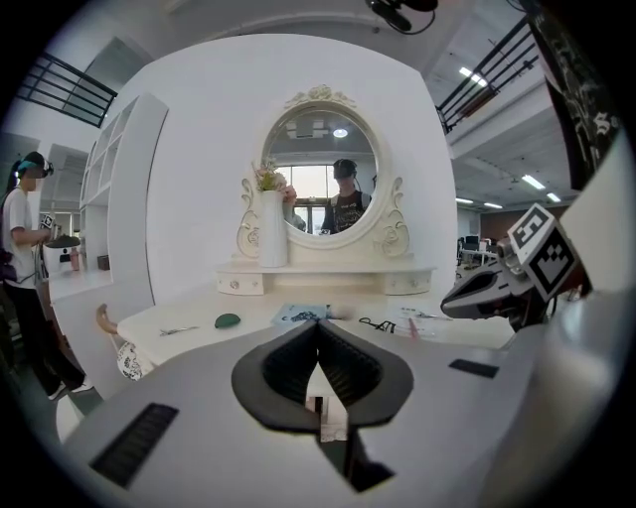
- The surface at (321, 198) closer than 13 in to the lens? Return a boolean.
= false
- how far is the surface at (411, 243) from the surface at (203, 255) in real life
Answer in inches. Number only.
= 34.9
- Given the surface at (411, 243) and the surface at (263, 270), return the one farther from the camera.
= surface at (411, 243)
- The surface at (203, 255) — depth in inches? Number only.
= 22.7
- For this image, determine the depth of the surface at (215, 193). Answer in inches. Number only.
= 21.5
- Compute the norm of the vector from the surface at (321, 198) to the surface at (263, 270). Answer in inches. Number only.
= 13.3
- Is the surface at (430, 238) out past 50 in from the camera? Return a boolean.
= false
